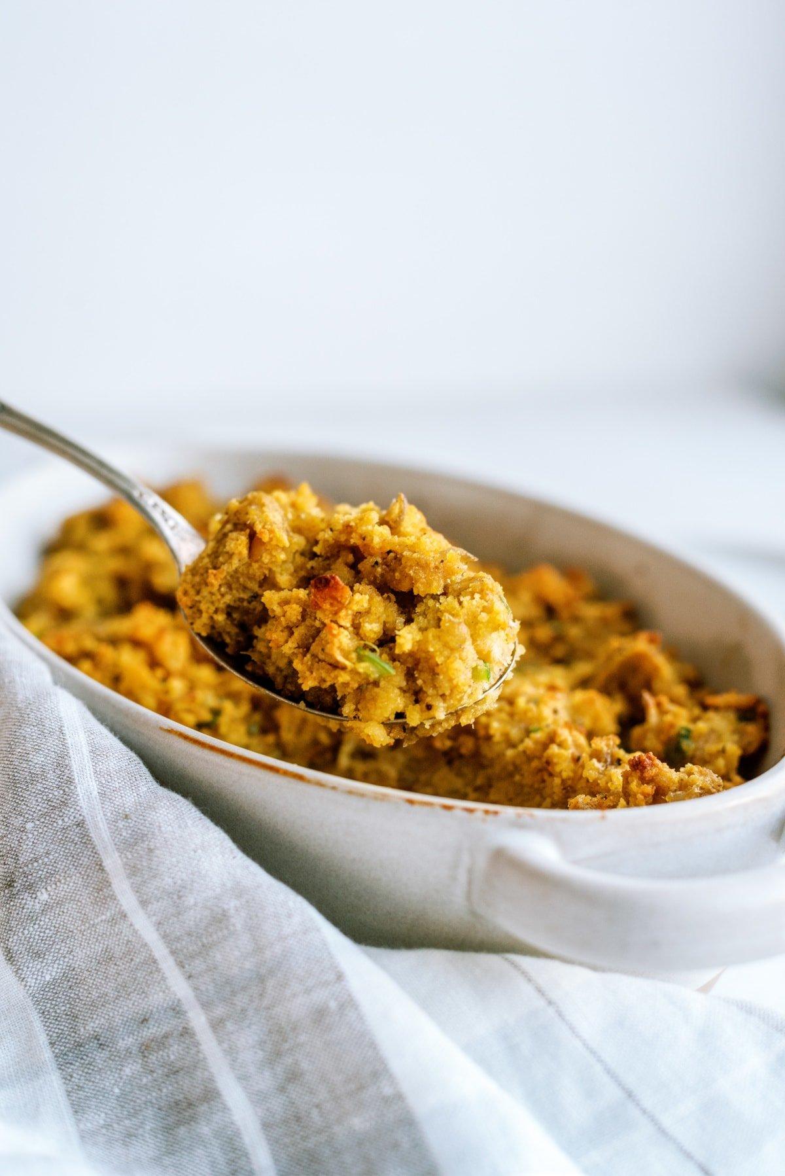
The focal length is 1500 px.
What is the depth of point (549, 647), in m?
0.46
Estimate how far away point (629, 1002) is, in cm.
35.3
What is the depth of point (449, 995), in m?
0.35
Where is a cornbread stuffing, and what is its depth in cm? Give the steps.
Pixel: (513, 753)
Endpoints: (19, 605), (755, 753)
Size in the image = √((755 - 19)² + (753 - 605)²) = 751 px
Actual size ≈ 21.0 cm
Depth = focal length · actual size / size in the image = 1500 · 21.0 / 751 = 41.9 cm
